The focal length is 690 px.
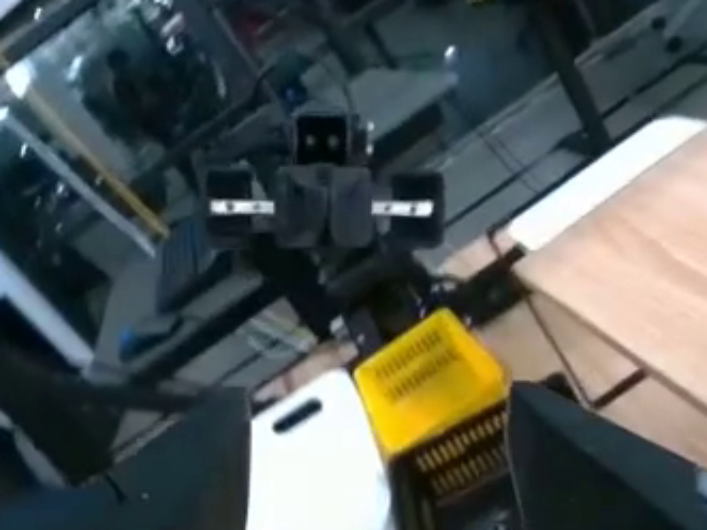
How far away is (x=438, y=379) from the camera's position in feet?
2.244

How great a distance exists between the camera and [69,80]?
140.73 inches

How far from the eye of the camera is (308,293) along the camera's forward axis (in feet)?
3.407

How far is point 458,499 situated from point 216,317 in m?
0.660

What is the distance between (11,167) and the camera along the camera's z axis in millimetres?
3623

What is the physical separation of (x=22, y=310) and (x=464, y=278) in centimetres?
338.2

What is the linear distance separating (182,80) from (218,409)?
3835mm

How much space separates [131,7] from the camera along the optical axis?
3.530 metres

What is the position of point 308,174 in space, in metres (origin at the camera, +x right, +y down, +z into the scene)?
(-0.033, -0.065, 0.504)

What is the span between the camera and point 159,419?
727mm

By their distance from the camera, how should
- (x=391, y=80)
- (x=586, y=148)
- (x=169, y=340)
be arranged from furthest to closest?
(x=586, y=148) > (x=391, y=80) > (x=169, y=340)

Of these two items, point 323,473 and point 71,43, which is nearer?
point 323,473

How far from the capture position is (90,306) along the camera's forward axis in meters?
3.839

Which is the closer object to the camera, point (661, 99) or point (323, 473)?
point (323, 473)

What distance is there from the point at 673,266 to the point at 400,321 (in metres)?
0.363

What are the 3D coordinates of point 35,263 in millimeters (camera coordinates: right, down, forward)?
(-1773, -6, 3769)

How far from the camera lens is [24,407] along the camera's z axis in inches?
26.47

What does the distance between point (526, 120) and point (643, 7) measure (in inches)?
32.63

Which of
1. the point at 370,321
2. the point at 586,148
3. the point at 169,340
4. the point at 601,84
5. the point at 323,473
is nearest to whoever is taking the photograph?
the point at 323,473

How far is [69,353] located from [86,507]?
13.117 ft

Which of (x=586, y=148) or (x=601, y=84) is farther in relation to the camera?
(x=601, y=84)

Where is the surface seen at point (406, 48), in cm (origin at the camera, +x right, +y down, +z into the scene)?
(27.3, -112.1, 365.5)

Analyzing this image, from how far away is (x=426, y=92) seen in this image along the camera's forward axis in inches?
45.29
